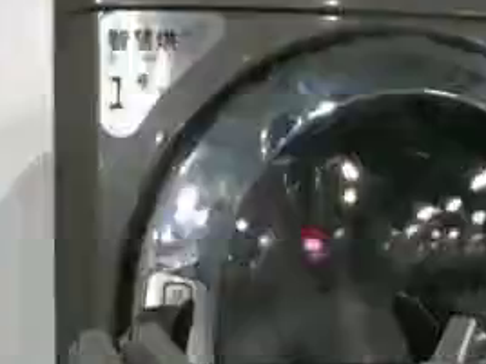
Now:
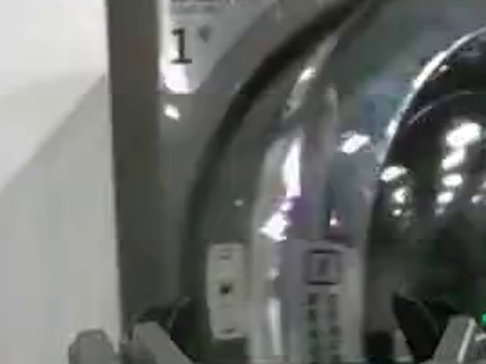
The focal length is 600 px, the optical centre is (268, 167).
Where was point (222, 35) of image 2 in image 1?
[159, 82]
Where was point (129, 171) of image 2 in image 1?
[69, 210]
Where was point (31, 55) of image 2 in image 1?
[14, 91]
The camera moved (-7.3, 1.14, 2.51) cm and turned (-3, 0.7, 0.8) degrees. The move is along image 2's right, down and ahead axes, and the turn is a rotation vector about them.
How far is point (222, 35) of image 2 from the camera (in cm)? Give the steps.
In image 1: (159, 82)
Lens distortion: small
Without the rotation = (159, 82) rotated by (3, -0.7, -0.8) degrees = (149, 51)
Disparity in x = 149 - 222 = -73 px
Pixels from centre = 149 - 268 = -119 px
Depth = (focal length * move right - pixels from centre * move ahead) / disparity = (600 * (-7.3) - (-119) * 2.51) / (-73) = (-4380 - (-298.69)) / (-73) = -4081.31 / (-73) = 55.9 cm
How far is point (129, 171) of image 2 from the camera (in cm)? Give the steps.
In image 1: (69, 210)
Lens distortion: small
Without the rotation = (69, 210) rotated by (3, -0.7, -0.8) degrees = (62, 181)
Disparity in x = 62 - 129 = -67 px
Pixels from centre = 62 - 268 = -206 px
Depth = (focal length * move right - pixels from centre * move ahead) / disparity = (600 * (-7.3) - (-206) * 2.51) / (-67) = (-4380 - (-517.06)) / (-67) = -3862.94 / (-67) = 57.7 cm
